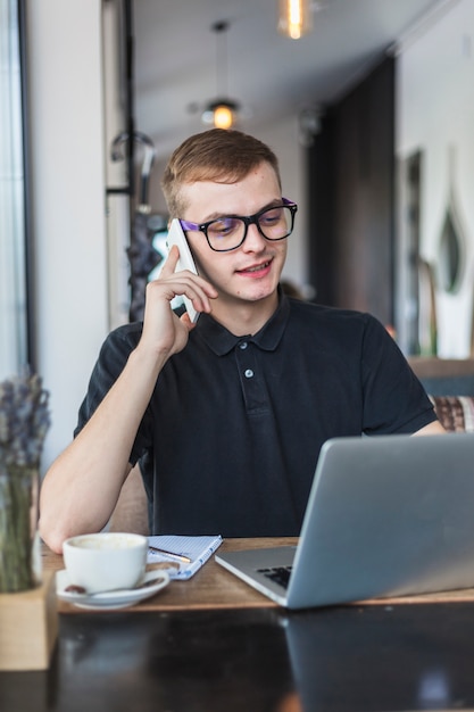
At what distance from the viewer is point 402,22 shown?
7.43m

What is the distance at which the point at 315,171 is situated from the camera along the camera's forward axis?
11.9 meters

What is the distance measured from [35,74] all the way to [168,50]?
5081mm

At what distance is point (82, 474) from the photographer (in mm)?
1423

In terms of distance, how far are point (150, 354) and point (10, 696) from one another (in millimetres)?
711

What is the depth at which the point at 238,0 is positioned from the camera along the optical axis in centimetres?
621

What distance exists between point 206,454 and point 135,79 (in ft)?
22.5

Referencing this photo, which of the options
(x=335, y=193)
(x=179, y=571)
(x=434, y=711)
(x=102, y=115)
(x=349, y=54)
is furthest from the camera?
(x=335, y=193)

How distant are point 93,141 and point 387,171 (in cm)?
649

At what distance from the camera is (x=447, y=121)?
259 inches

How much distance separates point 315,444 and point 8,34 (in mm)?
1446

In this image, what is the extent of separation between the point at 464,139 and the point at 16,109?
14.4ft

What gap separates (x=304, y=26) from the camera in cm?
379

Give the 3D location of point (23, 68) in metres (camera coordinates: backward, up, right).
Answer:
(-2.39, 0.75, -0.56)

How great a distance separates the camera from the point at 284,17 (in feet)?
12.5

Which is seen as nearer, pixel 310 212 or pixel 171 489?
pixel 171 489

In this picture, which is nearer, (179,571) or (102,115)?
(179,571)

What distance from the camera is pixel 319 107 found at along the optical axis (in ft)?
37.9

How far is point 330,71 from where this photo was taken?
9336 mm

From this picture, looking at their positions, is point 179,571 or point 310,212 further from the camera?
point 310,212

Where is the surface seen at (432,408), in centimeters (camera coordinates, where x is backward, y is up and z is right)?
(-179, -10, 38)

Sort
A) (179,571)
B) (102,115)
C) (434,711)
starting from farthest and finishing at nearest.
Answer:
(102,115) → (179,571) → (434,711)

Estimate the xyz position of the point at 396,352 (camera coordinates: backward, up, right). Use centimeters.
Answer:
(-185, 1, 32)
